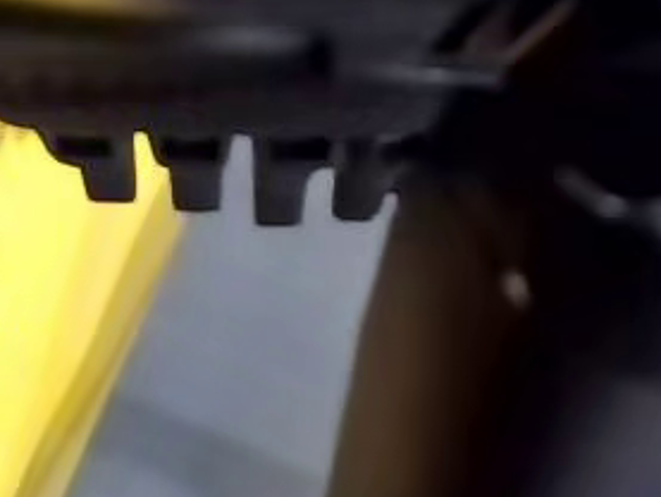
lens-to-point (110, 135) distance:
0.083 metres
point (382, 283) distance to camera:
0.065 metres
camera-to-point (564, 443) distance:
0.049 metres
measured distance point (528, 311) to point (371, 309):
0.020 metres
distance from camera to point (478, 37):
0.053 metres
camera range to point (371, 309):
0.067 metres
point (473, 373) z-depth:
0.052 metres
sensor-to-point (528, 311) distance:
0.049 metres
